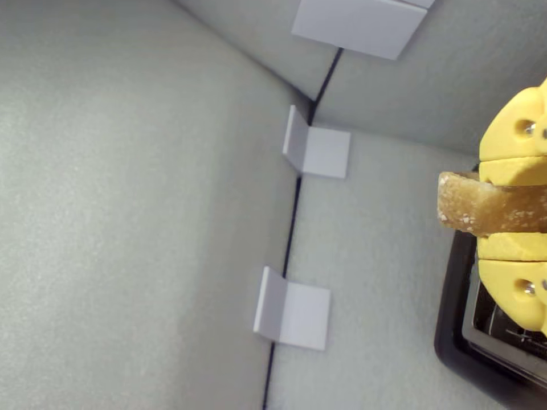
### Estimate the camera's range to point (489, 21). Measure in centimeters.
Roughly 43.8 centimeters.

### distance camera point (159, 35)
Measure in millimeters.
Roughly 442 millimeters.

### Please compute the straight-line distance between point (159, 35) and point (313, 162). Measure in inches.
Roughly 10.3 inches.

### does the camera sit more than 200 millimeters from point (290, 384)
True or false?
True.

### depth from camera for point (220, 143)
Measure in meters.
Roughly 0.464 meters.

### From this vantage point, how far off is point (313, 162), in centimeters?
Roughly 60.0 centimeters.

